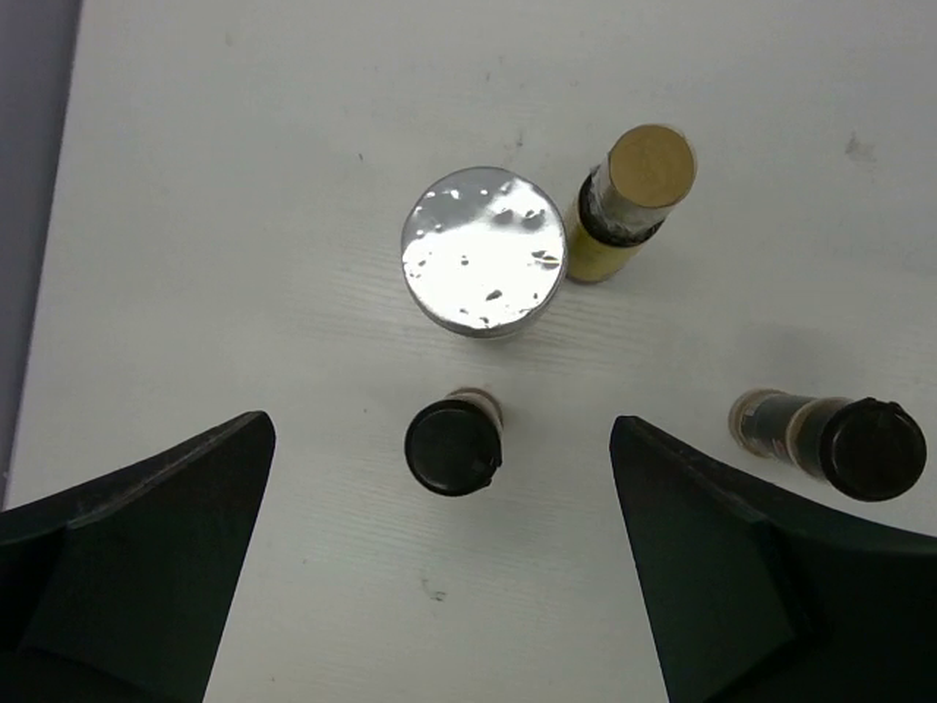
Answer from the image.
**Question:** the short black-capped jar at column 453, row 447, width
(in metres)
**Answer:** about 0.04 m

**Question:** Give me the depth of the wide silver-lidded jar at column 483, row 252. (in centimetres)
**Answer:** about 19 cm

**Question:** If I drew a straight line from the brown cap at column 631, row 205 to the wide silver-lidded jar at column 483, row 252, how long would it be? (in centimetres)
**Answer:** about 5 cm

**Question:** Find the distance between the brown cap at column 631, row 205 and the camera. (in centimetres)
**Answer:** about 19 cm

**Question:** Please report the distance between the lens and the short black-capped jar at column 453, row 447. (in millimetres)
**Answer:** about 234 mm

